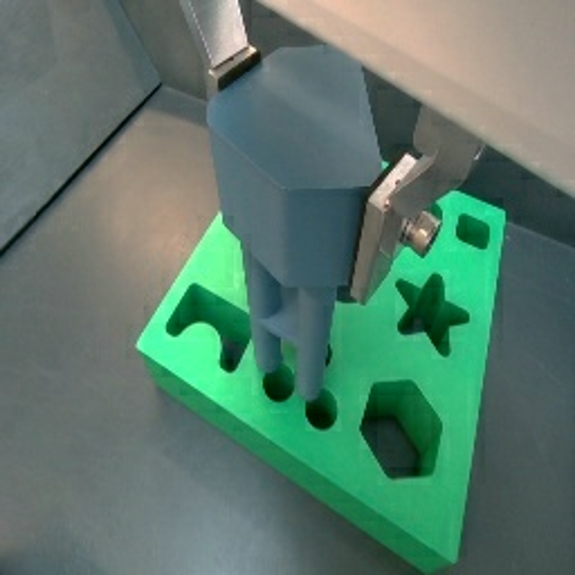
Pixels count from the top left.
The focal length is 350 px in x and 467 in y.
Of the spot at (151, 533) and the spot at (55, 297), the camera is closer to the spot at (151, 533).
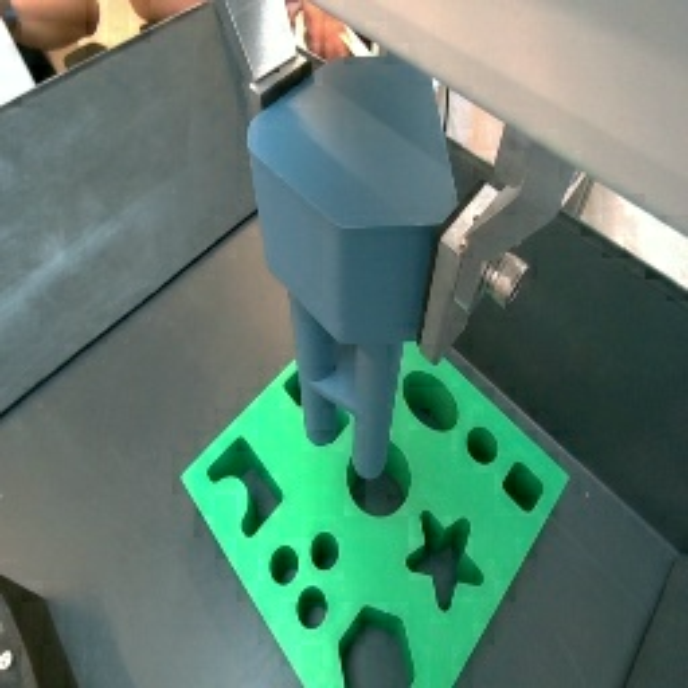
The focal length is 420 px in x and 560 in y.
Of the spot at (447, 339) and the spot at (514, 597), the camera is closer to the spot at (447, 339).
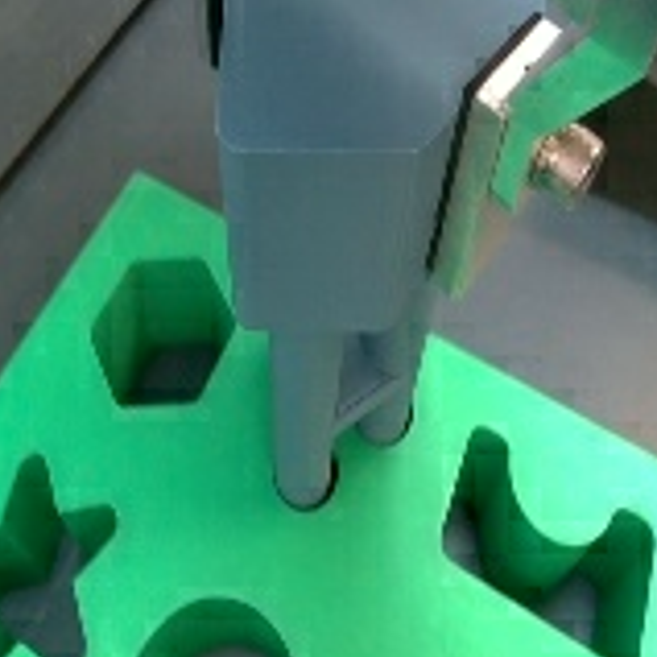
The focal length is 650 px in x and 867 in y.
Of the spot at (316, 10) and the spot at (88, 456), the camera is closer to the spot at (316, 10).
